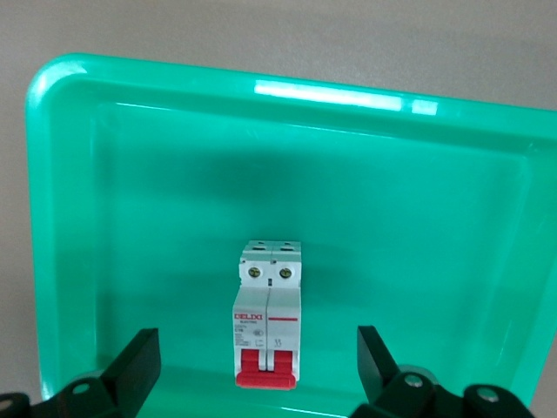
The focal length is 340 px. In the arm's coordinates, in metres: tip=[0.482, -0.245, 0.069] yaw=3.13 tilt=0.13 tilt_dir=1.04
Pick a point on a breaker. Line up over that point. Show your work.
Breaker: pixel (268, 313)
Going straight down, the gripper lands at: (260, 323)
Error right in the image ≈ 0.004 m
Error up in the image ≈ 0.005 m
Image right, in the arm's axes = (cos(yaw), sin(yaw)) = (cos(3.13), sin(3.13)) = (-1.000, 0.012)
Image up, in the arm's axes = (-sin(yaw), cos(yaw)) = (-0.012, -1.000)
Move = error right × image right + error up × image up = 0.004 × (-1.000, 0.012) + 0.005 × (-0.012, -1.000) = (-0.004, -0.005) m
Target = tip + move = (0.482, -0.245) + (-0.004, -0.005) = (0.478, -0.250) m
Length of the move = √((-0.004)² + (-0.005)²) = 0.006 m
Lined up before moving (within 0.02 m)? 0.006 < 0.02, so yes
